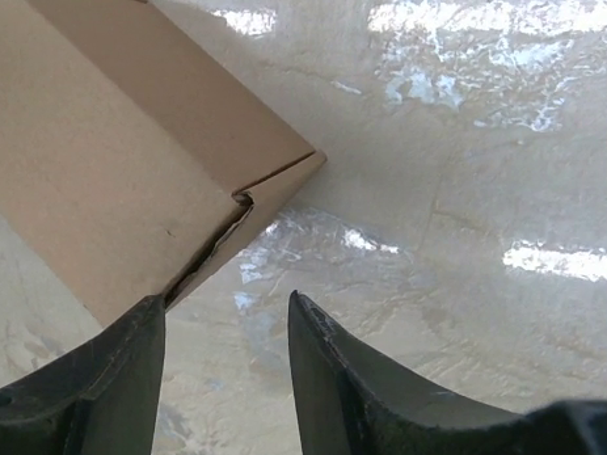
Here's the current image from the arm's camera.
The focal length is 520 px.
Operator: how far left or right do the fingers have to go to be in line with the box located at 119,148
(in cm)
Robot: Roughly 2.9 centimetres left.
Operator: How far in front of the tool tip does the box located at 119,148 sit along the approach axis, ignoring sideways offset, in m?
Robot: Roughly 0.029 metres ahead of the tips.
